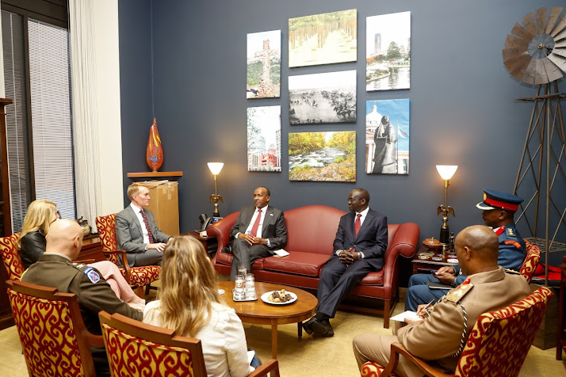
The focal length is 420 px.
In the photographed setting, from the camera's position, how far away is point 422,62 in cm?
509

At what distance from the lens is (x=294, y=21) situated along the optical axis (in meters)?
5.66

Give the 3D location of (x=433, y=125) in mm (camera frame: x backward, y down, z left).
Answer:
(-5095, -761, -1815)

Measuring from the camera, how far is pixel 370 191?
544 cm

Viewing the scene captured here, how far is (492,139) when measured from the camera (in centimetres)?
484

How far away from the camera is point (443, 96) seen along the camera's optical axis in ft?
16.5

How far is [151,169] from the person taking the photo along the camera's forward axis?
6.62m

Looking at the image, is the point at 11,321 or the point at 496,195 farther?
the point at 11,321

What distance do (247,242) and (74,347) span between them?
307 centimetres

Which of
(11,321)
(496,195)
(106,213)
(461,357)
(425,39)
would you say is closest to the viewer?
(461,357)

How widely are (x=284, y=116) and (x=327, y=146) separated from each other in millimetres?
774

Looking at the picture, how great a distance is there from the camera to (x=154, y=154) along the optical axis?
21.3 feet

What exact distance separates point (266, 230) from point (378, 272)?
1551 mm

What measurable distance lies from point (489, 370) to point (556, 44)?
137 inches

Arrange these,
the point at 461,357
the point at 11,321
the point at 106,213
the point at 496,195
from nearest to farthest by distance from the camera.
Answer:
the point at 461,357 → the point at 496,195 → the point at 11,321 → the point at 106,213

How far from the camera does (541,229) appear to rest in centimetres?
467

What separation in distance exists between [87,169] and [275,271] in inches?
120

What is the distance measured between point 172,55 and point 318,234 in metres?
3.65

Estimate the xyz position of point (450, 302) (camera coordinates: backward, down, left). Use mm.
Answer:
(-2106, 568, -836)

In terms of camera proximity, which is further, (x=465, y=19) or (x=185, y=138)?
(x=185, y=138)

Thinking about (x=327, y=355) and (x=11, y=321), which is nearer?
(x=327, y=355)

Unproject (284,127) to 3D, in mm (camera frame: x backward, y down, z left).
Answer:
(-5854, -854, -27)

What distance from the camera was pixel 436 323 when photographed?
6.81ft
